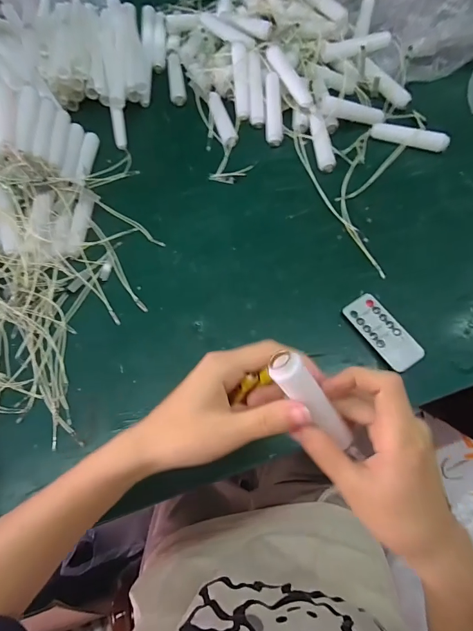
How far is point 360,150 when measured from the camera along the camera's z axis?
0.495m

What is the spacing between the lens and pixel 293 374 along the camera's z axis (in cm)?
20.5

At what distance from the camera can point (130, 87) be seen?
1.657ft

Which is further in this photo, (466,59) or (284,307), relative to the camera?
(466,59)

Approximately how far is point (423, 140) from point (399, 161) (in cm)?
3.5

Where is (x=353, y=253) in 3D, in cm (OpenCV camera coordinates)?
(13.2, -6.9, 43.1)

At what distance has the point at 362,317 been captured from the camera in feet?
1.282

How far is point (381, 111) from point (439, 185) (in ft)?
0.388

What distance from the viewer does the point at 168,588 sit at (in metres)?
0.418

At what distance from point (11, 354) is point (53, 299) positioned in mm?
73

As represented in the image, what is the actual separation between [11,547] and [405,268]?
434 millimetres

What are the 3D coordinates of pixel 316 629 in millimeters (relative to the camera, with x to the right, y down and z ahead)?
(67, 260, 292)

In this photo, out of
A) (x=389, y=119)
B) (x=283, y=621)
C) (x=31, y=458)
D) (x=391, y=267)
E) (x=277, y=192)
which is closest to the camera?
(x=283, y=621)

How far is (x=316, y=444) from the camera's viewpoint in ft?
0.744

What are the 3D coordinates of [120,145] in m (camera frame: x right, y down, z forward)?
(-0.155, -0.224, 0.502)

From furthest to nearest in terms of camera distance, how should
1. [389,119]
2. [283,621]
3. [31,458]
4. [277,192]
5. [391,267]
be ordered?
[389,119], [277,192], [391,267], [31,458], [283,621]

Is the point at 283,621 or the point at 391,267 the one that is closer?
the point at 283,621

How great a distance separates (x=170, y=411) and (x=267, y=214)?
297 mm

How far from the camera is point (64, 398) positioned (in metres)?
0.362

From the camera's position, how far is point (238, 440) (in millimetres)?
222

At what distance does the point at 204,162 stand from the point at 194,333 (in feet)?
0.783

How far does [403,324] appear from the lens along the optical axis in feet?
1.283

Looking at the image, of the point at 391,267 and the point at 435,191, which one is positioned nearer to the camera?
the point at 391,267
